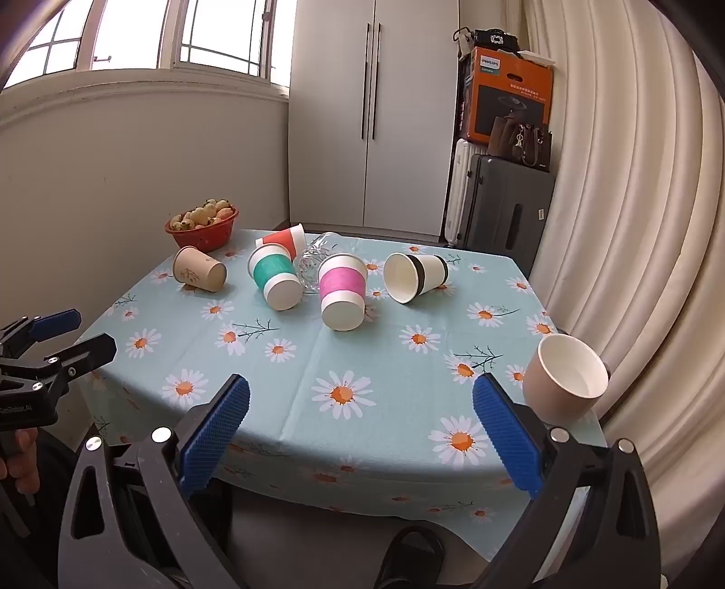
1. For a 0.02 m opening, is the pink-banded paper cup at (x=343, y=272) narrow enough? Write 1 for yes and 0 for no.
0
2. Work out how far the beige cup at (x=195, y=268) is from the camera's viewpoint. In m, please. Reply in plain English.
Around 0.403 m.
